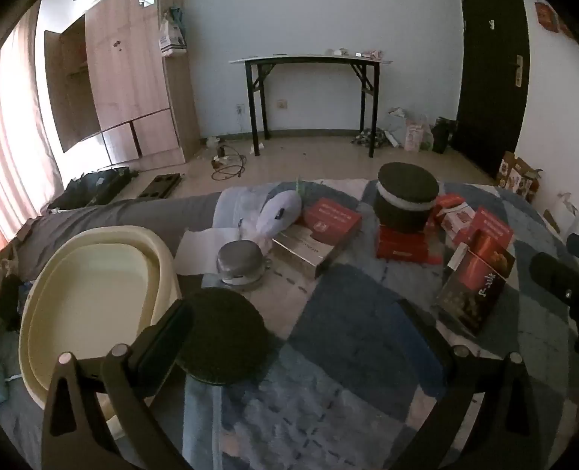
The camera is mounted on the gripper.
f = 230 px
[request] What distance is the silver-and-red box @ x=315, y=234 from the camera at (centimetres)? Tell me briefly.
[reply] Approximately 23.1 cm.
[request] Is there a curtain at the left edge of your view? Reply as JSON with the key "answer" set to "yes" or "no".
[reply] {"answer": "yes"}
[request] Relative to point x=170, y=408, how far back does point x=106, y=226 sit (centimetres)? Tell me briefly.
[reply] Close to 15.9 cm.
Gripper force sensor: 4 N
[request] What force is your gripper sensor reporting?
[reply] 4 N
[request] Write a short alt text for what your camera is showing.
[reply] A robot gripper's view of assorted boxes and round containers on a checked cloth, with a room behind.
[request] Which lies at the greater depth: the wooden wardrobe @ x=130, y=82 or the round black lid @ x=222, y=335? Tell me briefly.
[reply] The wooden wardrobe, I'd say.
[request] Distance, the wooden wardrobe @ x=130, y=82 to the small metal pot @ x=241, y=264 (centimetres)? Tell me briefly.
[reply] They're about 179.2 cm apart.
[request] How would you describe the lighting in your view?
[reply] Soft indoor light, brighter at left
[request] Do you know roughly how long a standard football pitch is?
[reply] A standard football pitch is usually about 105 metres long.
